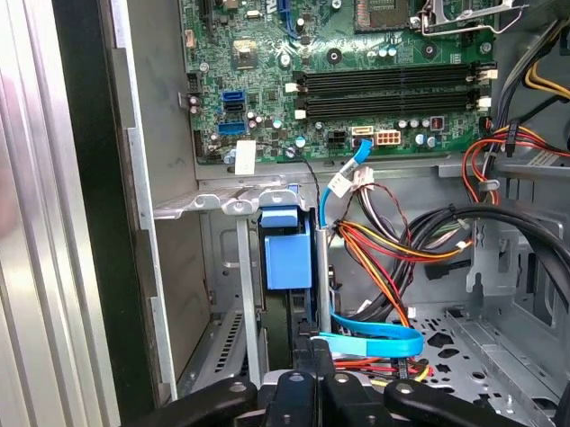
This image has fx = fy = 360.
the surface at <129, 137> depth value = 15 centimeters
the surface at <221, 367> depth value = 24 centimeters
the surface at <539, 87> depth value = 25 centimeters
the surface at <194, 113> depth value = 29 centimeters
